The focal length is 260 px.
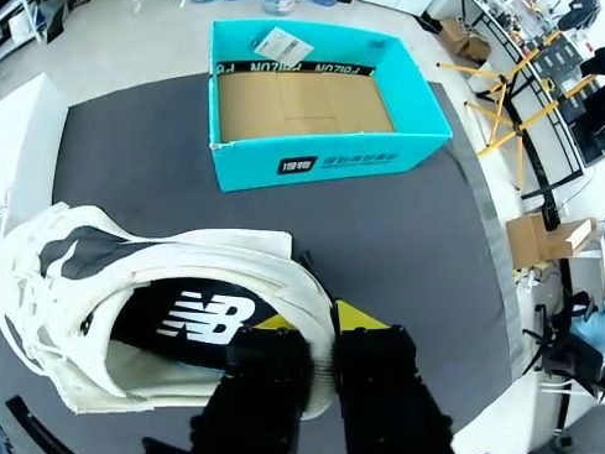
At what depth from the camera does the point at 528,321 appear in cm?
147.2

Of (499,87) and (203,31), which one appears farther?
(499,87)

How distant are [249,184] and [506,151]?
2560 mm

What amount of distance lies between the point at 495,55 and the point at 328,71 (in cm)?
309.0

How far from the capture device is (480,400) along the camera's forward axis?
0.44 metres

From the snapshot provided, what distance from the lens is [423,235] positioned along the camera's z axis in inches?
20.04

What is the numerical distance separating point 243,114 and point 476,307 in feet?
2.24

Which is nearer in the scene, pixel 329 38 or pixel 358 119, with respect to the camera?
pixel 329 38

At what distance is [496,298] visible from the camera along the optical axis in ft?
1.70

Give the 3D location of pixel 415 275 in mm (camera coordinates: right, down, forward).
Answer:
(224, 101, 483)

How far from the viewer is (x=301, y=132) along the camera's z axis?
1.621ft

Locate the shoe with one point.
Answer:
[156, 297]

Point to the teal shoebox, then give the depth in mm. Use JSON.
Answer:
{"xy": [328, 162], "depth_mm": 407}

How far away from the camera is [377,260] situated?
0.47 m

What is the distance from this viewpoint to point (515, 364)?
0.49 metres

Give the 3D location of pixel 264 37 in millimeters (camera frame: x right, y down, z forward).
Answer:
(-83, -366, 406)

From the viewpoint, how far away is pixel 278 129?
1.591ft

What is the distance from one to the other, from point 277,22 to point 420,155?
0.38m

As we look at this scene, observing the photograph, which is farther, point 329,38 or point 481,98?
point 481,98
